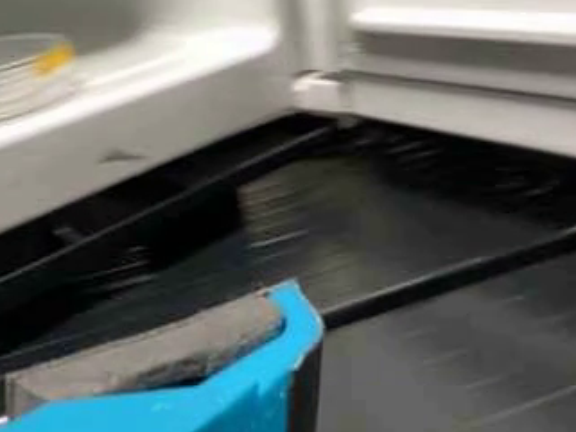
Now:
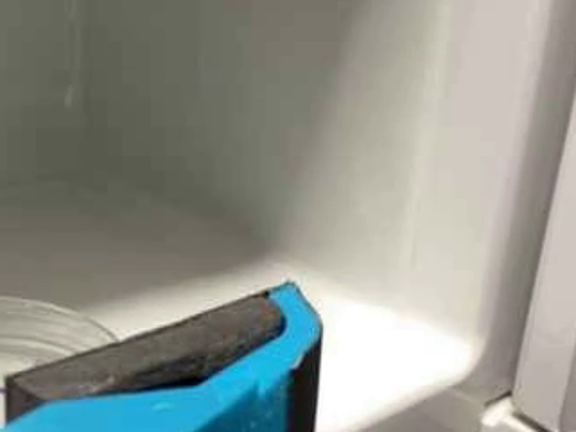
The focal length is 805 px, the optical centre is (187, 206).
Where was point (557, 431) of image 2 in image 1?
[335, 69]
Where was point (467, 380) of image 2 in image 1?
[273, 58]
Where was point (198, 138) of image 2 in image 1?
out of view
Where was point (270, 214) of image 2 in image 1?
out of view
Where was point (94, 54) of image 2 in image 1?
out of view
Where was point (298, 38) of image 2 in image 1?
out of view
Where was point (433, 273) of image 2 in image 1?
out of view
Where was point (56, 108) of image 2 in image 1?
out of view
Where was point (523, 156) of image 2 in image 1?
out of view
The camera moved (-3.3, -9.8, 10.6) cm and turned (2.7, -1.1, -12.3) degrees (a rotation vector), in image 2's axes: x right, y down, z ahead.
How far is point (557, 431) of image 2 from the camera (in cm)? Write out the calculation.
Same point in image 1: (335, 69)
Lens distortion: small
With the camera's turn undone = (335, 69) rotated by (-2.7, 1.1, 12.3) degrees = (372, 143)
Parallax in y = 143 - 431 = -288 px
Pixels from centre = 143 - 206 = -63 px
Depth = (focal length * move down - pixels from centre * move ahead) / parallax = (805 * (-9.8) - (-63) * 10.6) / (-288) = (-7889 - (-667.8)) / (-288) = -7221.2 / (-288) = 25.1 cm
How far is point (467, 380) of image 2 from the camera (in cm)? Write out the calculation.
Same point in image 1: (273, 58)
Lens distortion: small
With the camera's turn undone = (273, 58) rotated by (-2.7, 1.1, 12.3) degrees = (313, 119)
Parallax in y = 119 - 380 = -261 px
Pixels from centre = 119 - 206 = -87 px
Depth = (focal length * move down - pixels from centre * move ahead) / parallax = (805 * (-9.8) - (-87) * 10.6) / (-261) = (-7889 - (-922.2)) / (-261) = -6966.8 / (-261) = 26.7 cm
